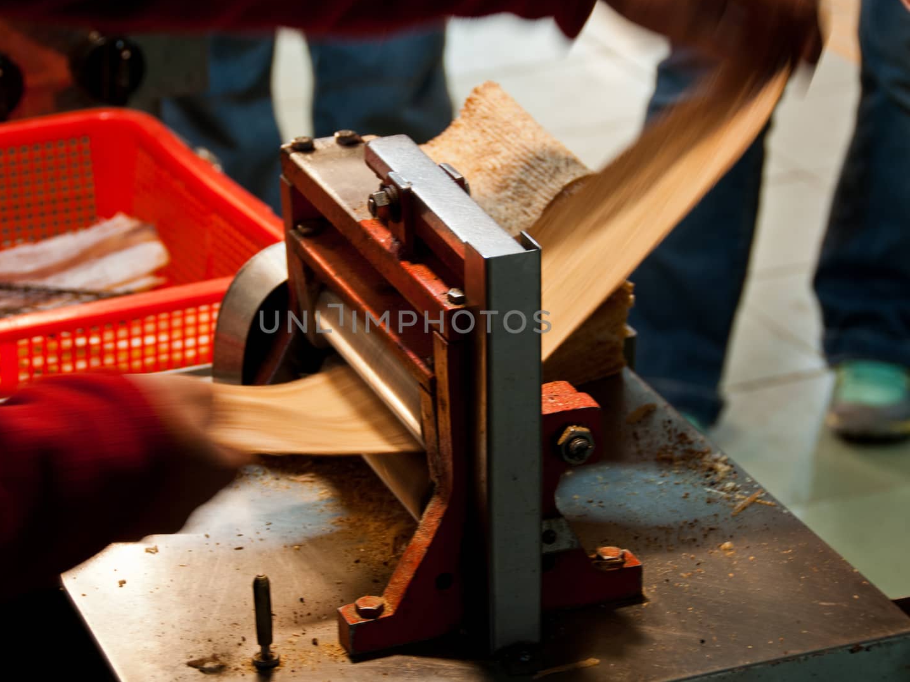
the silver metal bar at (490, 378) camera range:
1.14 m
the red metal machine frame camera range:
1.18 m
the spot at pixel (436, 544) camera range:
1.21 m
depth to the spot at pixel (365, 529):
1.35 m
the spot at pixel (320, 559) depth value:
1.32 m
